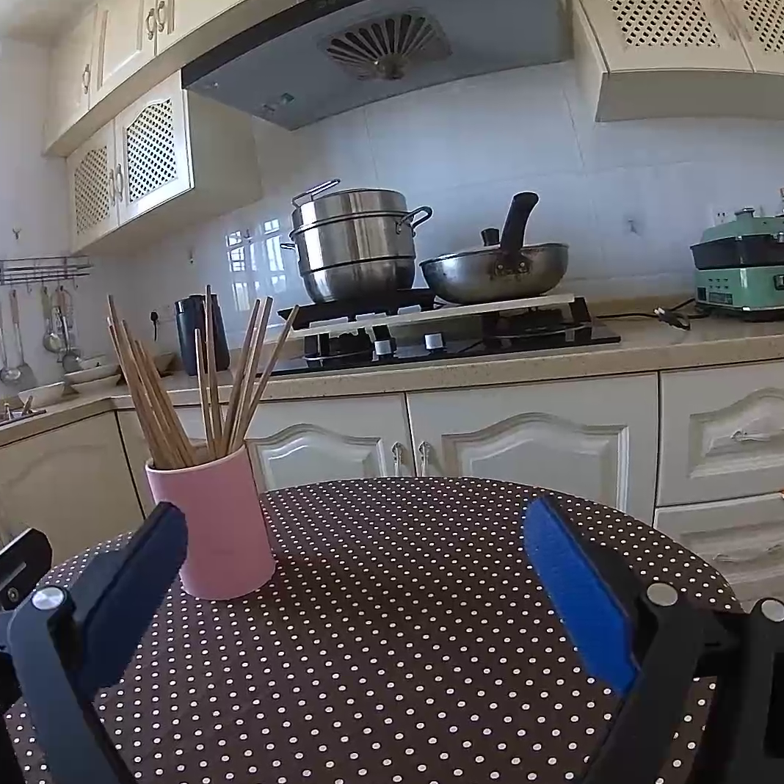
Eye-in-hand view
> Check whether the width of the steel steamer pot is under 0.73 metres.
yes
> Which sits closer to the camera, the kitchen counter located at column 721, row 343 or the steel steamer pot, in this frame?
kitchen counter
> Depth reading at the wok, in metres? Just the number.
0.788
